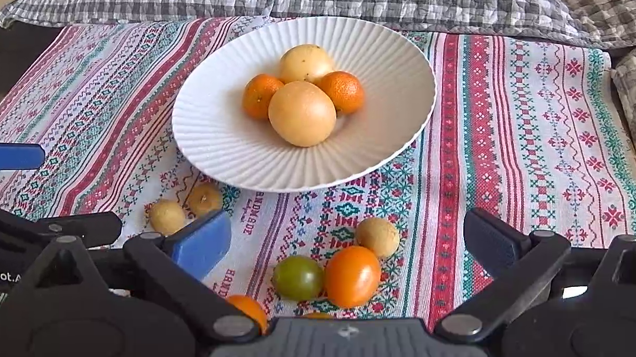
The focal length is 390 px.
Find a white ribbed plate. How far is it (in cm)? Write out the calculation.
Location: (233, 148)
Edges: (174, 132), (433, 76)
Apparent span = √((433 − 174)² + (132 − 76)²) = 265 px
Actual span ≈ 20.7 cm
Distance from the camera = focal length × actual span ÷ apparent span = 390 × 20.7 ÷ 265 = 30.5 cm
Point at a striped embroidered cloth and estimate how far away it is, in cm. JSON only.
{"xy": [524, 139], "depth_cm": 29.2}
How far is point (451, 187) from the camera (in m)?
0.260
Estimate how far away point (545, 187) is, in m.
0.247
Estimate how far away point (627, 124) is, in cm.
29.5
